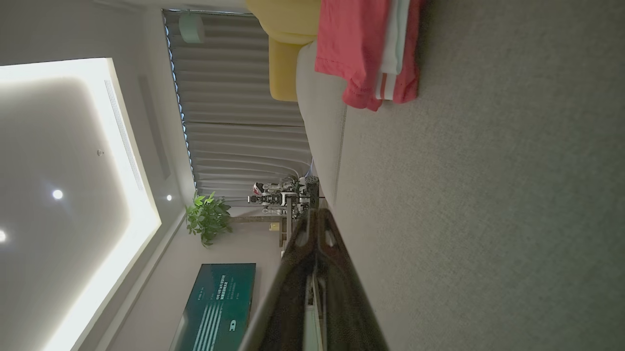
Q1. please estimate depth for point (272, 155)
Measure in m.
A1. 4.135 meters

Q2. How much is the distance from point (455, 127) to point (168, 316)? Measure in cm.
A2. 334.5 centimeters

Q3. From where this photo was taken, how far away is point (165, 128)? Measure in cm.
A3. 372.3 centimeters

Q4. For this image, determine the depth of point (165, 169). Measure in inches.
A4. 151.9 inches

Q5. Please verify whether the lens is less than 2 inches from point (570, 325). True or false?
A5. false

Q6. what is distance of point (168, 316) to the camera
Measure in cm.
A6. 266.6 centimeters

